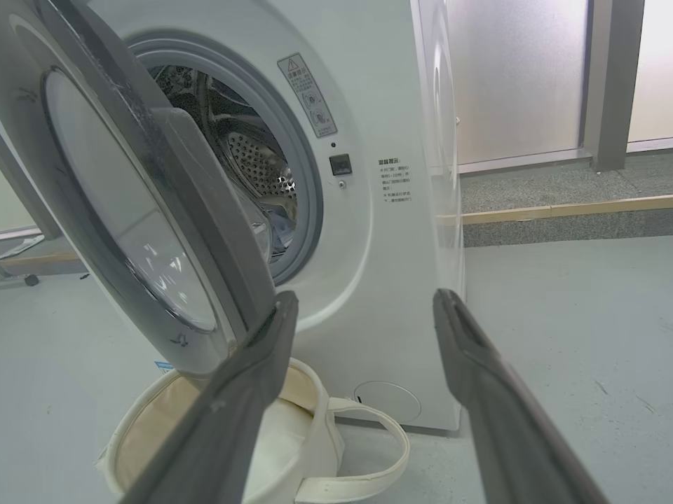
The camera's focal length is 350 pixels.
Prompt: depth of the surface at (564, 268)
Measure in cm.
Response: 87.3 centimetres or so.

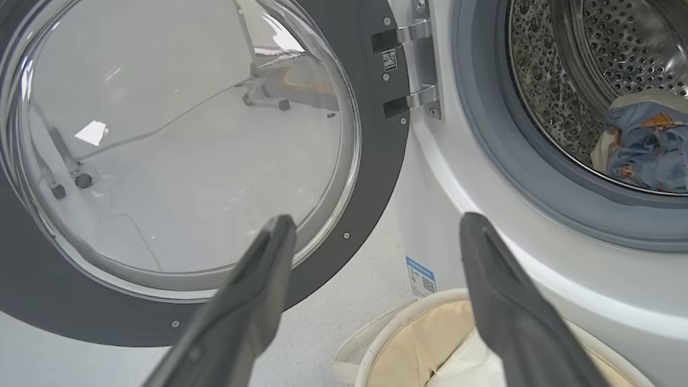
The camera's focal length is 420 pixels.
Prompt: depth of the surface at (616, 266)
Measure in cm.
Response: 39.7 centimetres or so.

